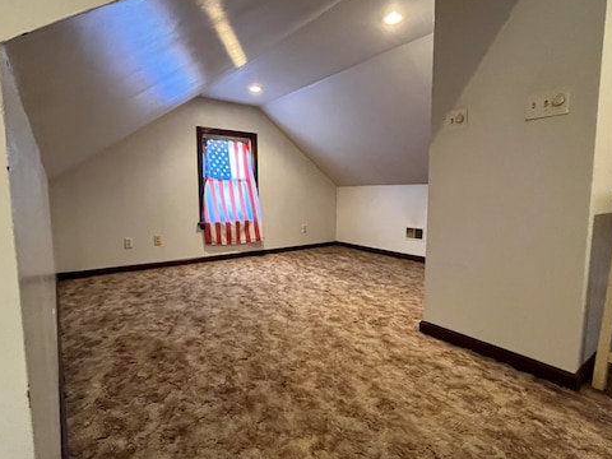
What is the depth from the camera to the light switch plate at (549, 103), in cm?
152.1
